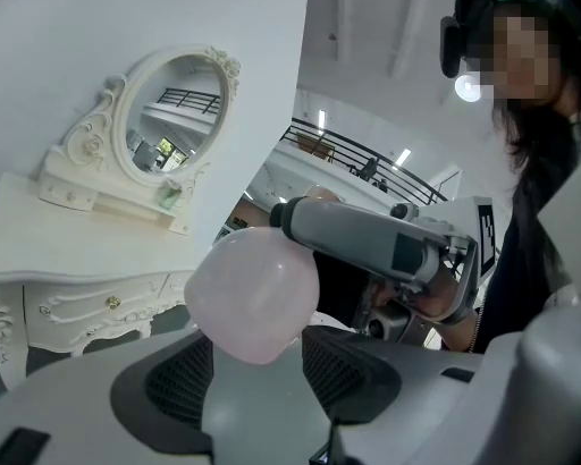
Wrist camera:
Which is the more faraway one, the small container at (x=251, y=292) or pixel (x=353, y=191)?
pixel (x=353, y=191)
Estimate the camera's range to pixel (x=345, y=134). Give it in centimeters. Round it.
478
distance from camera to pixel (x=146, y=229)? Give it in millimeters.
556
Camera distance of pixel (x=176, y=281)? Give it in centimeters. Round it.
50
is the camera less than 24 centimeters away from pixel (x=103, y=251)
no
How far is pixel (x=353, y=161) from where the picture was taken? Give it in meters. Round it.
3.56
